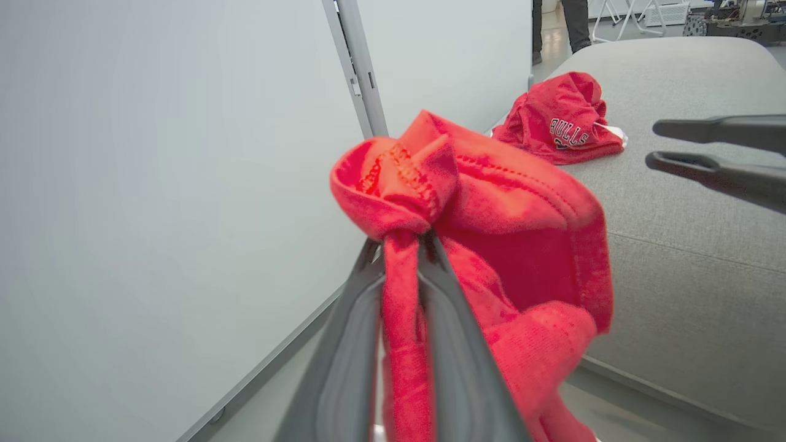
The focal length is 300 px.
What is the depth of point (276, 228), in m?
0.59
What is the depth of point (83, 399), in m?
0.42
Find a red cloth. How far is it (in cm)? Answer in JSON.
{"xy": [549, 127], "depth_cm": 43.7}
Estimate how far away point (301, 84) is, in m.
0.55
